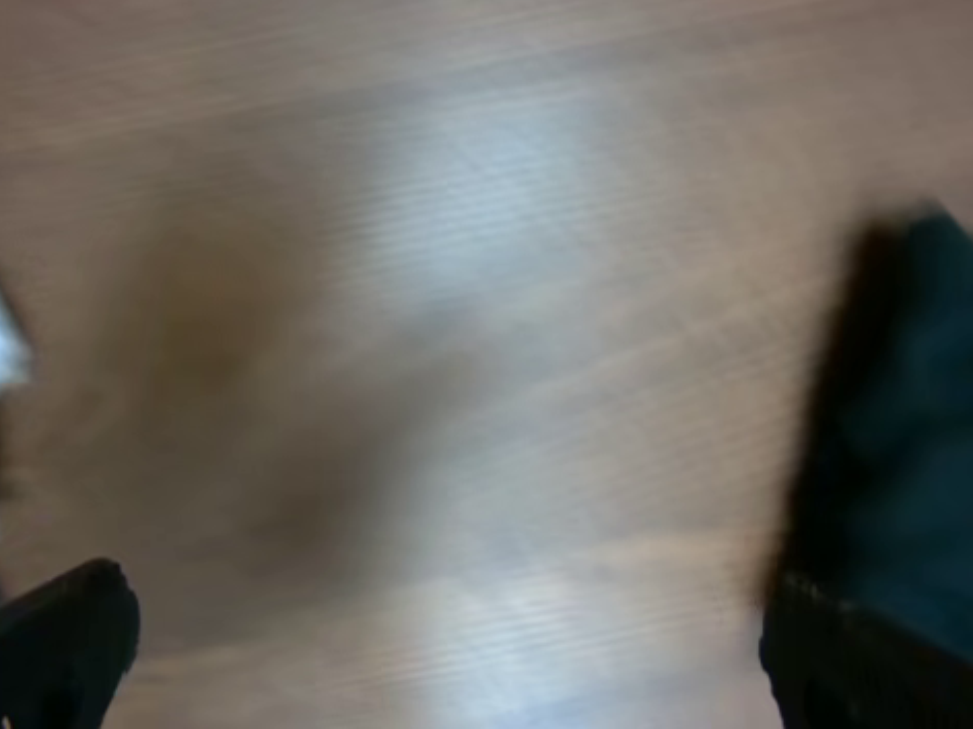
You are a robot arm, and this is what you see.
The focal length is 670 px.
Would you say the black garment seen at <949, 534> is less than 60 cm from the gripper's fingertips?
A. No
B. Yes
B. Yes
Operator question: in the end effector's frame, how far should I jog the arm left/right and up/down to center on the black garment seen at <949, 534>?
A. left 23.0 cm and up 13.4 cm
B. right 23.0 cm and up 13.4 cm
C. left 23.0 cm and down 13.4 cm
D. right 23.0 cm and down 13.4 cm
D. right 23.0 cm and down 13.4 cm
